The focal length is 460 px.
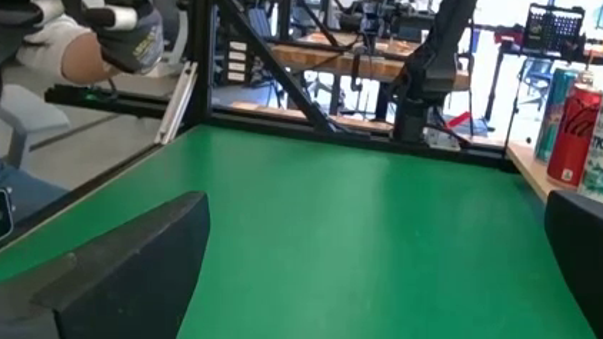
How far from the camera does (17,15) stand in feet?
1.36

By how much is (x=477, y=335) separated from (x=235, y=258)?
9.22 inches

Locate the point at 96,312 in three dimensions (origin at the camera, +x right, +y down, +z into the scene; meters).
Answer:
(-0.028, 0.020, 0.068)

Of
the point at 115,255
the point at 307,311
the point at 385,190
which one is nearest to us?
the point at 115,255

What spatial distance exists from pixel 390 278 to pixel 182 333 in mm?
196

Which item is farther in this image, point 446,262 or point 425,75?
point 425,75

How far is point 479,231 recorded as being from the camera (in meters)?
0.56

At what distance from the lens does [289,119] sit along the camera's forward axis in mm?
890

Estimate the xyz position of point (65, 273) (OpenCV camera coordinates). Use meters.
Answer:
(-0.033, 0.015, 0.070)

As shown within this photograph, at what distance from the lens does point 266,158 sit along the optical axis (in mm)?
742

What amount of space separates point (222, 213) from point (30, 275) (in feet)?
1.60

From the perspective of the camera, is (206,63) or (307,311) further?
(206,63)

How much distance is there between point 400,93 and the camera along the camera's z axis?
2.487 ft

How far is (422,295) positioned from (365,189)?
0.24 m

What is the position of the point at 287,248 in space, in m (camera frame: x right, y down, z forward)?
(-0.012, 0.081, 0.494)

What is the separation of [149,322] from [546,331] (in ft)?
1.32

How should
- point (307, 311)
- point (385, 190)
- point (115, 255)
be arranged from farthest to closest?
point (385, 190) > point (307, 311) > point (115, 255)

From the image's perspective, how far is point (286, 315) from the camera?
1.287ft

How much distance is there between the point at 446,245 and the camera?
1.705ft

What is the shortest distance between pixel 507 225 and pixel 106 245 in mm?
584

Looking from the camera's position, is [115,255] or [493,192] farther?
[493,192]

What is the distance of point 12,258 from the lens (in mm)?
454

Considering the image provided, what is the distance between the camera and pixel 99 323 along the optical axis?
6.9 centimetres
